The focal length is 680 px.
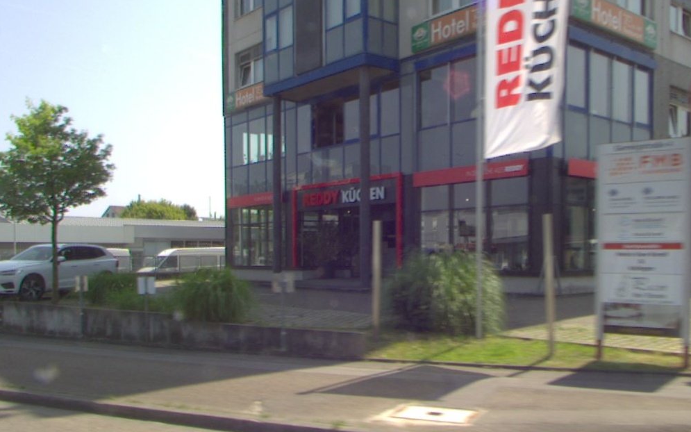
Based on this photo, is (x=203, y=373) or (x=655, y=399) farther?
(x=203, y=373)

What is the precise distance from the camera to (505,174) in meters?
19.3

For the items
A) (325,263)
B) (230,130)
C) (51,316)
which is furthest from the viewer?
(230,130)

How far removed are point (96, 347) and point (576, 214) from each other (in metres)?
15.5

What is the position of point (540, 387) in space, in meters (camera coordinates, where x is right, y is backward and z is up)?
(2.26, -7.63, -1.90)

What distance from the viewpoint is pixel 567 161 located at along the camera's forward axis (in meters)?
18.8

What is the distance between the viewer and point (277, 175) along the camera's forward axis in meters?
26.8

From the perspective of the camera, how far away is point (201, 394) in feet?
25.6

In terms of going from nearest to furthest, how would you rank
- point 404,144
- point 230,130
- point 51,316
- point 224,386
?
point 224,386, point 51,316, point 404,144, point 230,130

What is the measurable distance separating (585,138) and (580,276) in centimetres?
381

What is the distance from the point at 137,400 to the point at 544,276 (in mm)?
13125

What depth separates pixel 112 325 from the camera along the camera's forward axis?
46.8 feet

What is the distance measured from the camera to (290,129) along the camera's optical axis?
1123 inches

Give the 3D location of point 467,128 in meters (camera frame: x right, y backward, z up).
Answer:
(3.73, -20.79, 2.56)

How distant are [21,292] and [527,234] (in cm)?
1444

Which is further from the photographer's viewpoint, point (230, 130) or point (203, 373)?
point (230, 130)

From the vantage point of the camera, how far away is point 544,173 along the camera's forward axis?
60.6 ft

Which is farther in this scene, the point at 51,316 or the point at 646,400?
the point at 51,316

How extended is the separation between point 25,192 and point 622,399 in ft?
44.2

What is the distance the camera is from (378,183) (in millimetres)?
23937

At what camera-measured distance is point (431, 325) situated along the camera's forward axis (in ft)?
37.8

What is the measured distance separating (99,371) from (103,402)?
2.11 meters

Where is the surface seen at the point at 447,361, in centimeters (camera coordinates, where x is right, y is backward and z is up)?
(146, -955, -200)
